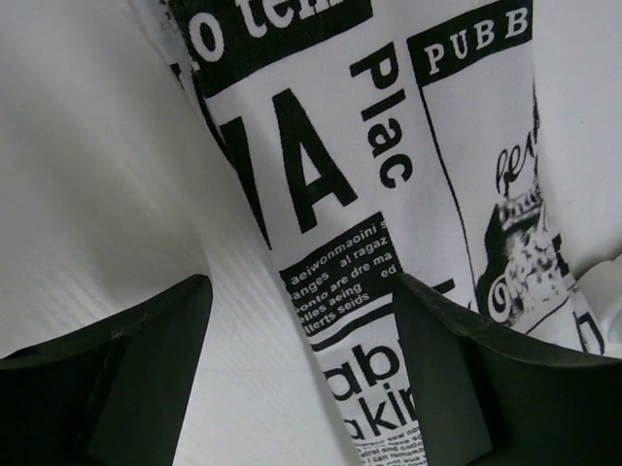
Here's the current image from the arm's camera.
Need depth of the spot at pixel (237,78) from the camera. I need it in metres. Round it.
I'd say 0.12 m.

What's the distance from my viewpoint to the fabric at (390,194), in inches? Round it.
The depth is 6 in.

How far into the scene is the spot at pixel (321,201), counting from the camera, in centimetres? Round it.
I'd say 15 cm.

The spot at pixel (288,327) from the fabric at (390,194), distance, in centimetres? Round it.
Somewhere around 8 cm.

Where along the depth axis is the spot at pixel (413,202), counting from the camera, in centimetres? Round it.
Around 16 cm.

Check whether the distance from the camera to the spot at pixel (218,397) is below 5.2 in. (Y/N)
N.

